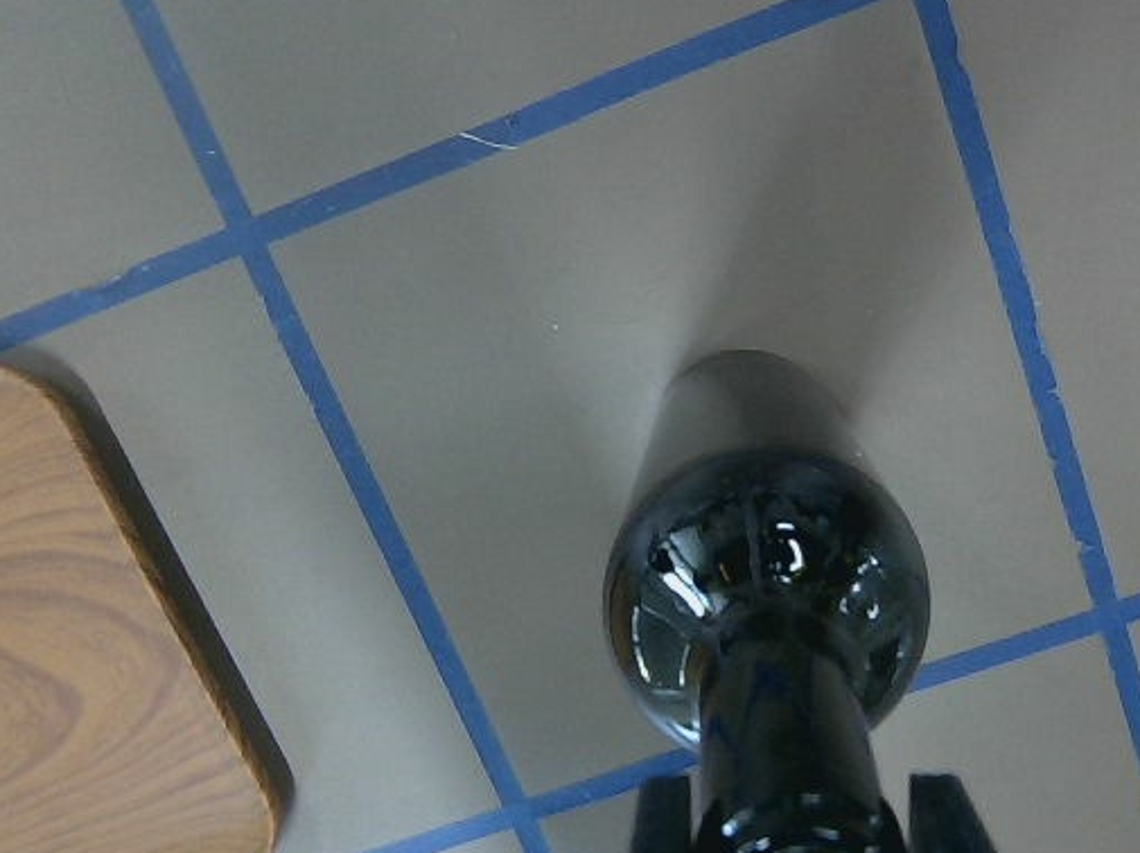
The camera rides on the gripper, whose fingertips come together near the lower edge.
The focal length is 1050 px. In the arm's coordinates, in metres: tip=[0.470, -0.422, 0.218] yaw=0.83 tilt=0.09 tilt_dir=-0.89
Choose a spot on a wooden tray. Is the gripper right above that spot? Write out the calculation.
Wooden tray: pixel (141, 802)
Going straight down, the gripper lands at: (801, 831)
Offset right in the image ≈ -0.250 m
Offset up in the image ≈ -0.125 m, ignoring height (the point only appears above the landing spot because of the viewpoint)
Image right, in the arm's axes = (cos(yaw), sin(yaw)) = (cos(0.83), sin(0.83)) = (0.675, 0.738)
Image up, in the arm's axes = (-sin(yaw), cos(yaw)) = (-0.738, 0.675)
Move = offset right * image right + offset up * image up = -0.250 * (0.675, 0.738) + (-0.125) * (-0.738, 0.675) = (-0.077, -0.269) m
Target = tip + move = (0.470, -0.422) + (-0.077, -0.269) = (0.393, -0.691) m
Distance to move = sqrt((-0.077)^2 + (-0.269)^2) = 0.280 m
Lined up (within 0.02 m)? 0.280 >= 0.02, so no
